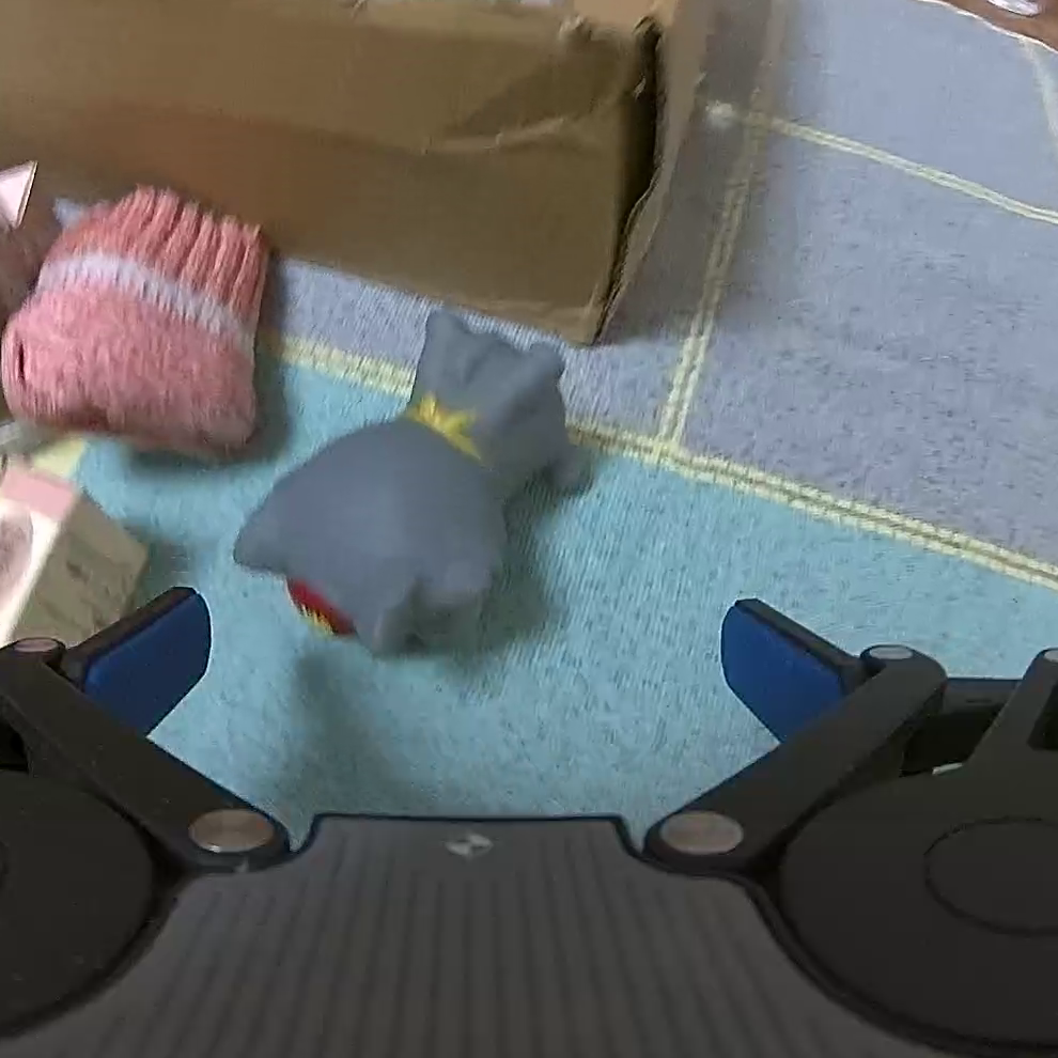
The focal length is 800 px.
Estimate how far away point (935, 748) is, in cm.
7.8
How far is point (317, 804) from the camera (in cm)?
16.2
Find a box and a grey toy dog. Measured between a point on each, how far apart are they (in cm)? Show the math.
Box: pixel (282, 112), depth: about 17.7 cm
Grey toy dog: pixel (421, 508), depth: about 15.6 cm
Difference in the image plane: about 9.7 cm
Depth difference = 17.7 - 15.6 = 2.1 cm
Straight-line distance = sqrt(difference in the image plane^2 + depth difference^2) = sqrt(9.7^2 + 2.1^2) = 9.9 cm
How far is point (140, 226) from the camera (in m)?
0.199
